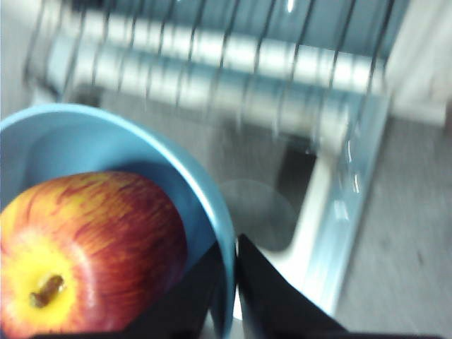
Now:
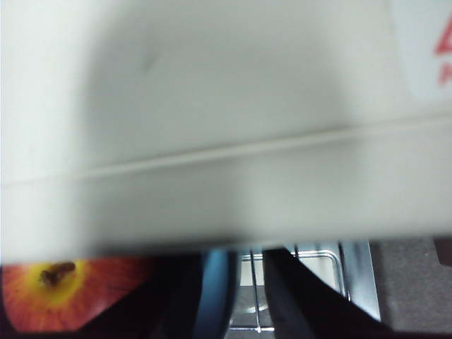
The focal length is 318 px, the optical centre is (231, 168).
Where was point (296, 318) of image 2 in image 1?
on the gripper
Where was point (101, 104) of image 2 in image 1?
out of view
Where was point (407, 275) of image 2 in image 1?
[402, 169]
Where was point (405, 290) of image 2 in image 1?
[394, 180]
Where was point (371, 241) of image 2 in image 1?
[384, 135]
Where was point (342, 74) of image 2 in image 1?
out of view
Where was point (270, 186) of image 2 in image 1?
out of view
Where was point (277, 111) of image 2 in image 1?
out of view
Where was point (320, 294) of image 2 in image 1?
on the gripper
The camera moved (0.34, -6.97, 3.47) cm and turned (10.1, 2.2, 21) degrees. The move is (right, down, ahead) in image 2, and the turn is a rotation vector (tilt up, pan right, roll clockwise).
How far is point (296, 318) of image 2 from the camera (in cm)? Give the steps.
In image 1: it moves with the camera, so can't triangulate
Depth ≈ 7.8 cm
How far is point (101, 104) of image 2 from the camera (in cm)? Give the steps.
In image 1: out of view, so can't triangulate
Depth ≈ 8.8 cm
